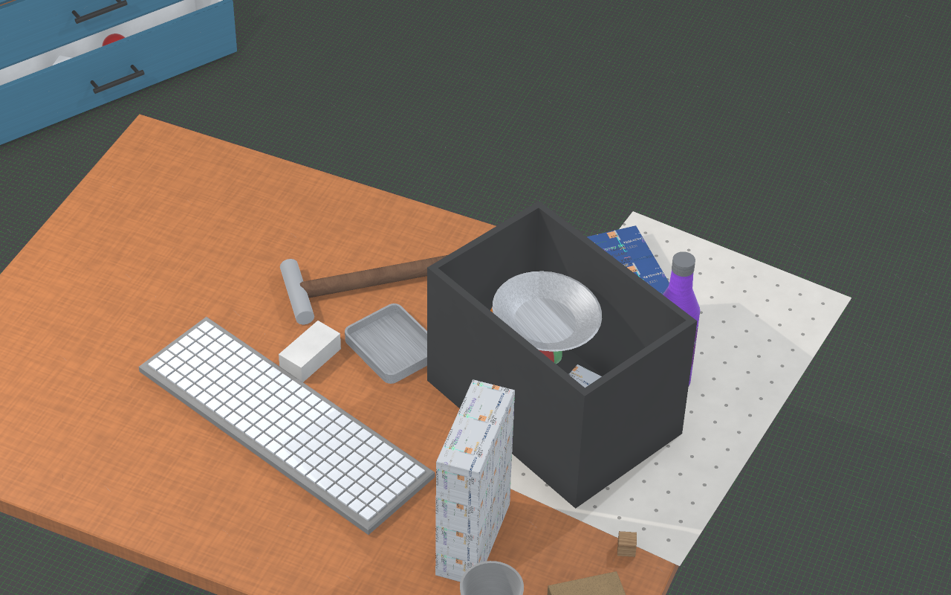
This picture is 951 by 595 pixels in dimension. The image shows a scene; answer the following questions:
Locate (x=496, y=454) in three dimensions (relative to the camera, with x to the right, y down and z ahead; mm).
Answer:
(26, 194, 2535)

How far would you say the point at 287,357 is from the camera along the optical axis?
284.7cm

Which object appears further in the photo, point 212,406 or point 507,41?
point 507,41

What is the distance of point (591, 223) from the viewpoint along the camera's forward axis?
13.277ft

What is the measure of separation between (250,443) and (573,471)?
439 mm

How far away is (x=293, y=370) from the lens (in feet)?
9.356

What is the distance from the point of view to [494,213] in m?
4.063

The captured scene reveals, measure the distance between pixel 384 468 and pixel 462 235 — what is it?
479mm

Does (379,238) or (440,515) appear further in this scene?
(379,238)

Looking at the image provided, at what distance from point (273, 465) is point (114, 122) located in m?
1.673

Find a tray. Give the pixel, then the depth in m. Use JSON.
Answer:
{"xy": [389, 343], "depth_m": 2.908}

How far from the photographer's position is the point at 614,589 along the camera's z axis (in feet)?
8.463

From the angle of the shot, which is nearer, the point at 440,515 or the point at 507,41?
the point at 440,515

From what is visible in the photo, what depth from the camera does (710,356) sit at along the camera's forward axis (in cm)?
290.4

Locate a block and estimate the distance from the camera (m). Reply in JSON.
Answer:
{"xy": [310, 351], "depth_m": 2.856}

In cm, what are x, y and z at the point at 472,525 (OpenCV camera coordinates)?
(-0.4, 28.0, 253.0)

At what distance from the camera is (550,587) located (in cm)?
257.9

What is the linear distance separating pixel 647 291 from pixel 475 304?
22.6 cm

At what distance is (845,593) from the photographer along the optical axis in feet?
11.230
